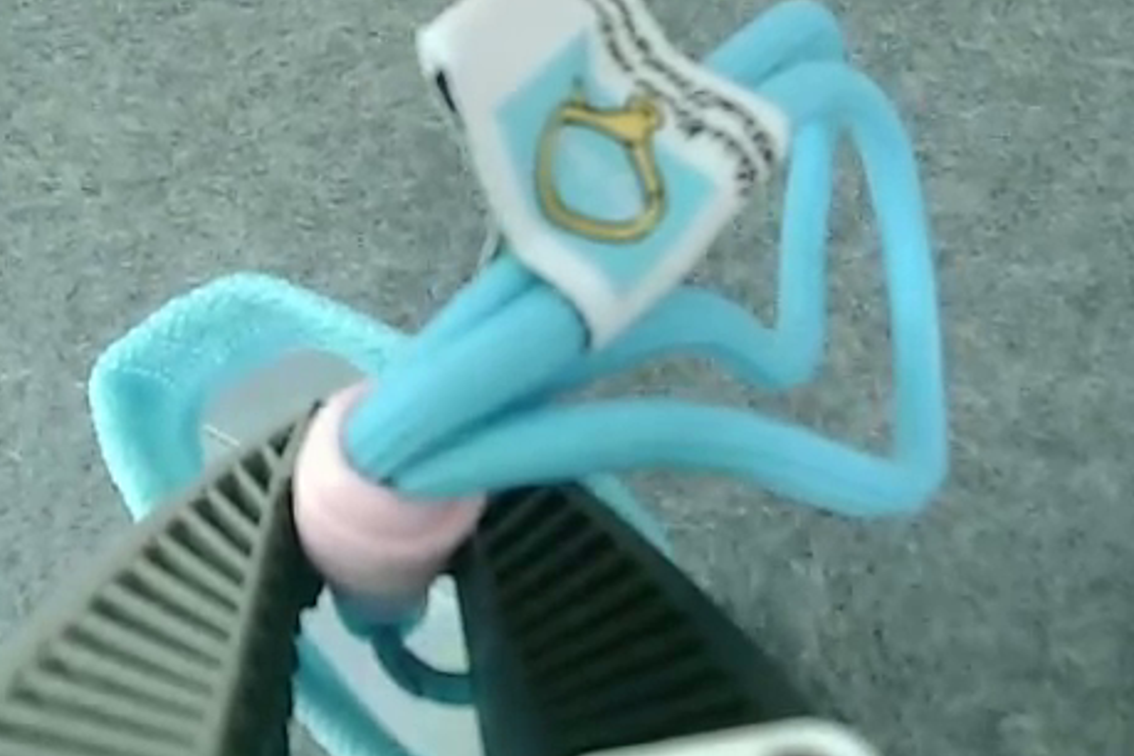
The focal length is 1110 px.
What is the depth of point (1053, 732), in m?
0.27
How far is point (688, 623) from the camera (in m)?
0.09
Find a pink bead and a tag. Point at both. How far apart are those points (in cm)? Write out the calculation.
Pink bead: at (374, 542), depth ≈ 10.4 cm
Tag: at (616, 154), depth ≈ 9.6 cm
Gap across the image ≈ 4.1 cm
Depth gap = 10.4 − 9.6 = 0.8 cm
Distance = √(gap across the image² + depth gap²) = √(4.1² + 0.8²) = 4.2 cm
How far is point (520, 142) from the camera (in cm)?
9.2
